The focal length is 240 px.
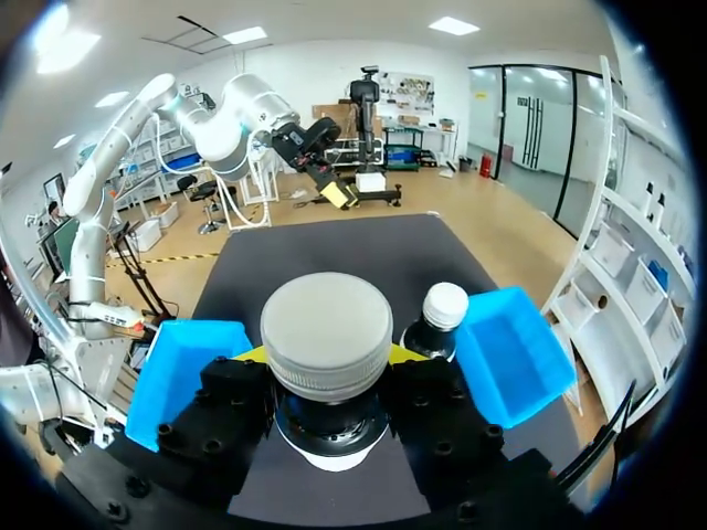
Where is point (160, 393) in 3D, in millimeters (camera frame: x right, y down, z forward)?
(-292, 220, 246)

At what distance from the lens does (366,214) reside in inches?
95.00

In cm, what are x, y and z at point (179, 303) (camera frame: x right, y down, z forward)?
(-121.4, 33.7, 143.9)

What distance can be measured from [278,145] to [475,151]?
192.54 inches

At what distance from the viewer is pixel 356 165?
3333 mm

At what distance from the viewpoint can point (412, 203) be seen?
102.55 inches

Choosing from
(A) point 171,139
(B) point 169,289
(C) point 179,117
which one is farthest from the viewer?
(A) point 171,139

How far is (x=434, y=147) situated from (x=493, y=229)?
264.0 centimetres

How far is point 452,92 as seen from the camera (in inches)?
131.73

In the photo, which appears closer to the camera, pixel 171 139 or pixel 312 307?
pixel 312 307

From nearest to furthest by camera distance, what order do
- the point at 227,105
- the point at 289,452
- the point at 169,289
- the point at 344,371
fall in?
1. the point at 344,371
2. the point at 289,452
3. the point at 227,105
4. the point at 169,289

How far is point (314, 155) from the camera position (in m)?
0.377

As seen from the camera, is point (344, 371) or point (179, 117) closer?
point (344, 371)

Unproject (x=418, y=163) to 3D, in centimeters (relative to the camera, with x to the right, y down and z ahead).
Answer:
(137.2, -167.8, 374.7)

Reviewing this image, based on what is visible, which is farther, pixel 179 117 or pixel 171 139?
pixel 171 139

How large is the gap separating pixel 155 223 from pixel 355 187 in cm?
244.4

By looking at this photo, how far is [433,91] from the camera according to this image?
335.7 cm

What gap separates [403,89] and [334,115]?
1450mm

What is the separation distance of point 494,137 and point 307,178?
3.485 m

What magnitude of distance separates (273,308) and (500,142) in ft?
14.939

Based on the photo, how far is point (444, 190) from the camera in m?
2.937

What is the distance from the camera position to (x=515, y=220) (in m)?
2.252

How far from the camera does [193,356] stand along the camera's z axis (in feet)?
1.090
